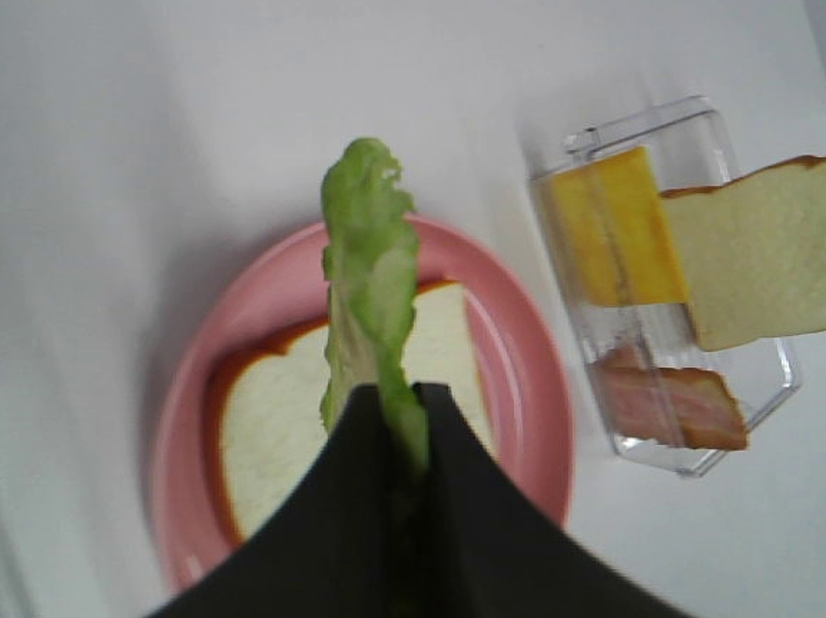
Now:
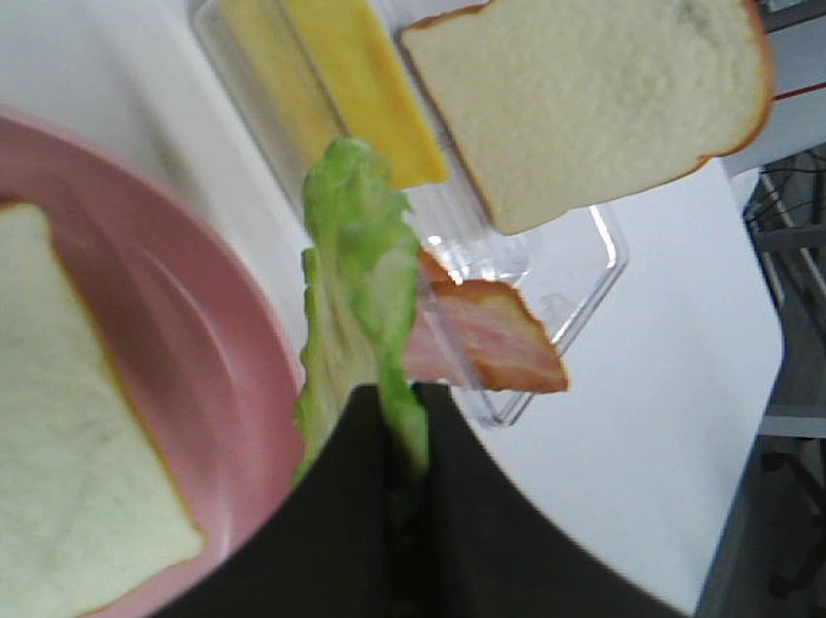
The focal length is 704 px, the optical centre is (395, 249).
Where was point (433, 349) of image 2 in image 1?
[649, 415]
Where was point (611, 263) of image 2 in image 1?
[787, 384]
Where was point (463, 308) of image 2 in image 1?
[678, 387]
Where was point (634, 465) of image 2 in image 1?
[787, 559]
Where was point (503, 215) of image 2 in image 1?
[705, 335]
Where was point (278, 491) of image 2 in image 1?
[549, 475]
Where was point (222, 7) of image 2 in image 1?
[554, 182]
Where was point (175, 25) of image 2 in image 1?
[519, 184]
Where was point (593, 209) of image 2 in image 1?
[777, 340]
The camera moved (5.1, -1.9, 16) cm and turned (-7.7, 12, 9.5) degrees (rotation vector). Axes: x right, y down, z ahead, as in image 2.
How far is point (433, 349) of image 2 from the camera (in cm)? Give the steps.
Match in image 1: (649, 415)
Lens distortion: small
Without the rotation = (649, 415) rotated by (7.7, -12, -9.5) degrees = (504, 283)
Parallax in x = 504 - 433 = 71 px
Pixels from centre = 504 - 395 = 109 px
Depth = (focal length × move right - pixels from centre × move ahead) / parallax = (704 × 5.1 - 109 × 16) / 71 = (3590.4 - 1744) / 71 = 1846.4 / 71 = 26.0 cm
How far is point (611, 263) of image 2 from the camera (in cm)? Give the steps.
Match in image 1: (787, 384)
Lens distortion: small
Without the rotation = (787, 384) rotated by (7.7, -12, -9.5) degrees = (617, 232)
Parallax in y = 232 - 263 = -31 px
Pixels from centre = 232 - 249 = -17 px
Depth = (focal length × move down - pixels from centre × move ahead) / parallax = (704 × (-1.9) - (-17) × 16) / (-31) = (-1337.6 - (-272)) / (-31) = -1065.6 / (-31) = 34.4 cm
